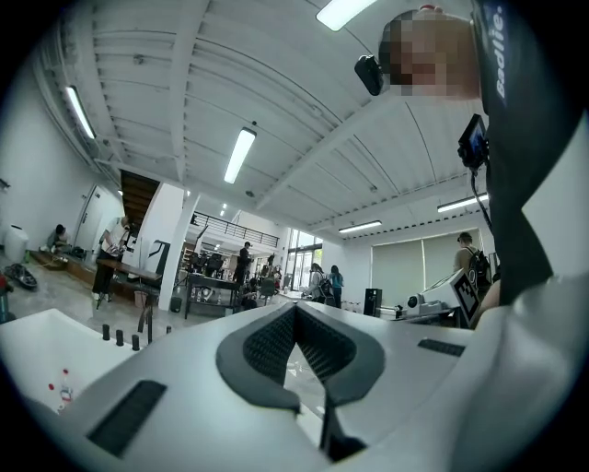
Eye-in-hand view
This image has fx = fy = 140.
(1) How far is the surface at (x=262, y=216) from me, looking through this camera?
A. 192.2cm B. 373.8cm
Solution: B
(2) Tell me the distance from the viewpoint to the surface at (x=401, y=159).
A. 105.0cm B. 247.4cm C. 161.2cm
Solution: C
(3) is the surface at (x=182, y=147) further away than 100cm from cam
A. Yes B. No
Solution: A
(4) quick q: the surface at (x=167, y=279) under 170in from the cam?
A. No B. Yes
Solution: B
